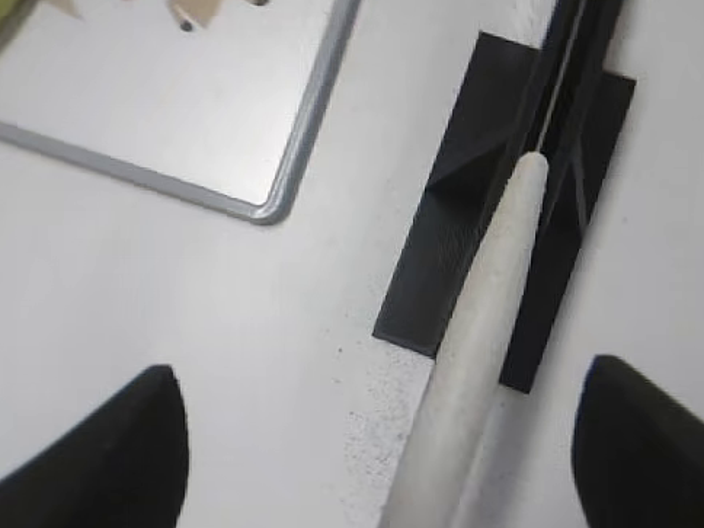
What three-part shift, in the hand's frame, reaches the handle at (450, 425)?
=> right by 1.8 cm; down by 4.6 cm; forward by 5.9 cm
